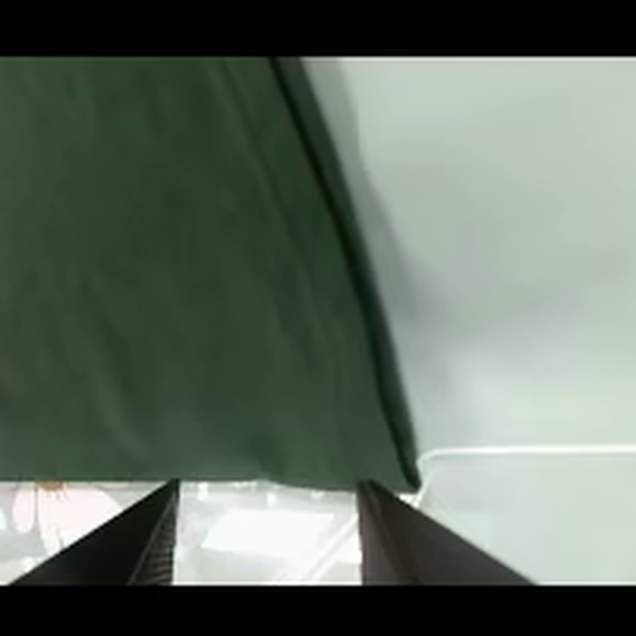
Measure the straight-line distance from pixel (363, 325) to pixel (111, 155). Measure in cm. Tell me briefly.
Pixel (111, 155) lies at a distance from pixel (363, 325) of about 10.8 centimetres.
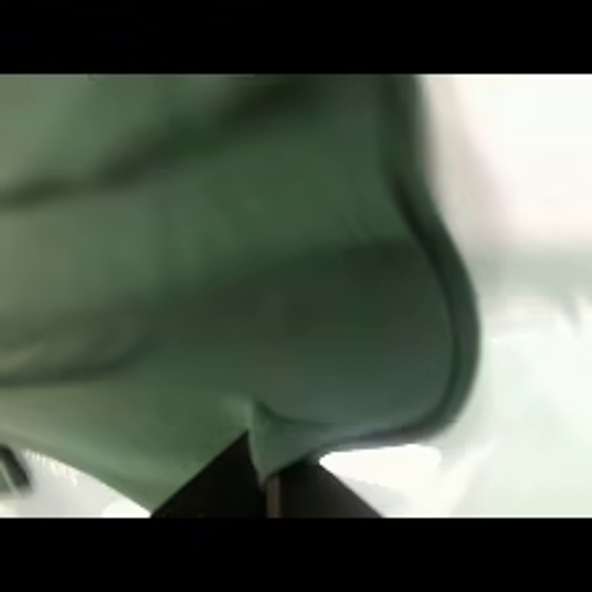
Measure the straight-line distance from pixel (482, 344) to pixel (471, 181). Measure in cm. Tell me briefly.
Pixel (471, 181) lies at a distance from pixel (482, 344) of about 5.1 centimetres.
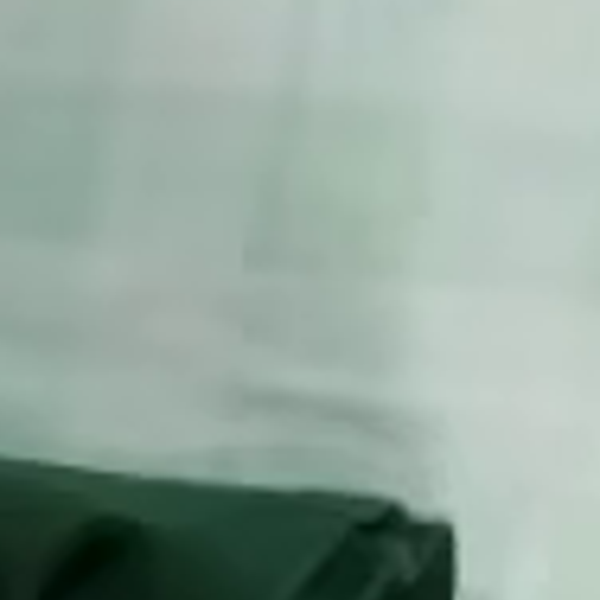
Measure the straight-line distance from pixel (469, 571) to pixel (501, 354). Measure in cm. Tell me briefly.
Pixel (501, 354) lies at a distance from pixel (469, 571) of about 4.9 centimetres.
